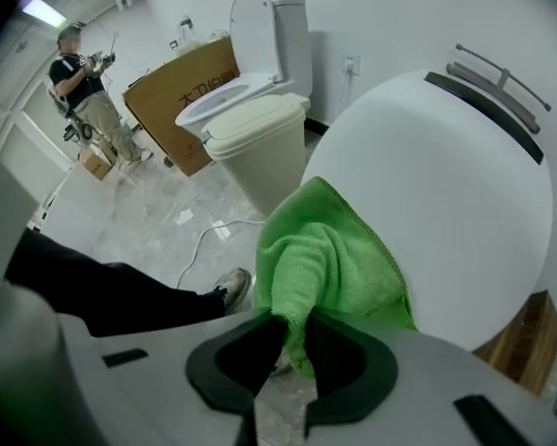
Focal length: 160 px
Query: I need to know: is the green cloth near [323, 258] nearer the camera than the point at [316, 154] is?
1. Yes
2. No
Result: 1.
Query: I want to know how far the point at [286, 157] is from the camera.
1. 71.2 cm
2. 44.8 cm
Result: 2.
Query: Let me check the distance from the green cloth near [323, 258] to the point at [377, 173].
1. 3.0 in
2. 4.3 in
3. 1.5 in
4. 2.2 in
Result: 2.
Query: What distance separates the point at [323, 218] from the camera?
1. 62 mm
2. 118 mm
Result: 2.
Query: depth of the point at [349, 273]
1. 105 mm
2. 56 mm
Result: 1.
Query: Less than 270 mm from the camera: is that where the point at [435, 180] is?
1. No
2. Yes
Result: 2.
